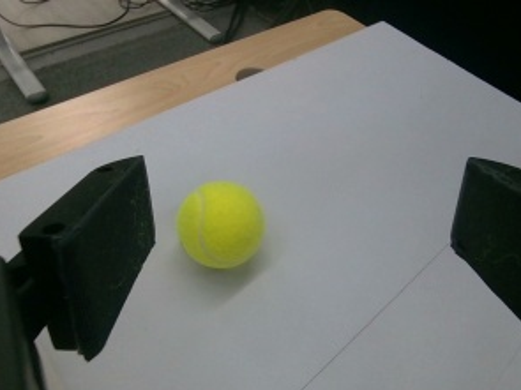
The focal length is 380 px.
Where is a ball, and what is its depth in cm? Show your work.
Pixel: (219, 223)
Opposite edges: (220, 180), (220, 269)
Size in the image = 269 - 180 = 89 px
Real size ≈ 6.5 cm
Distance = focal length * real size / size in the image = 380 * 6.5 / 89 = 27.8 cm
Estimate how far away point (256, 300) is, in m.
0.30
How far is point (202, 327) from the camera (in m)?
0.28
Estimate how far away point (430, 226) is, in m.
0.36
